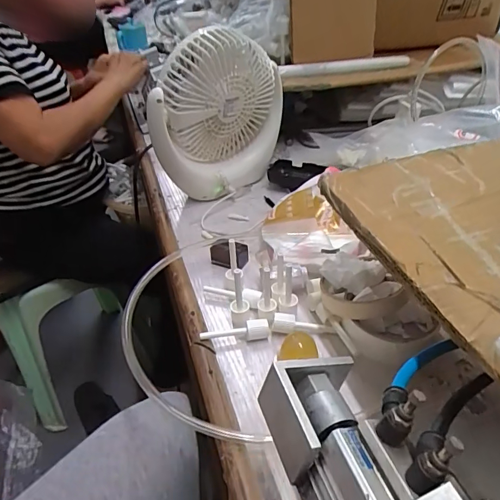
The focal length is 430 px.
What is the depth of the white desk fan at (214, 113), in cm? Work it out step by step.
Endpoints: (212, 25), (212, 200)
Actual size ≈ 24.3 cm
Apparent size = 200 - 25 = 175 px
Depth = focal length × actual size / apparent size = 430 × 24.3 / 175 = 59.7 cm
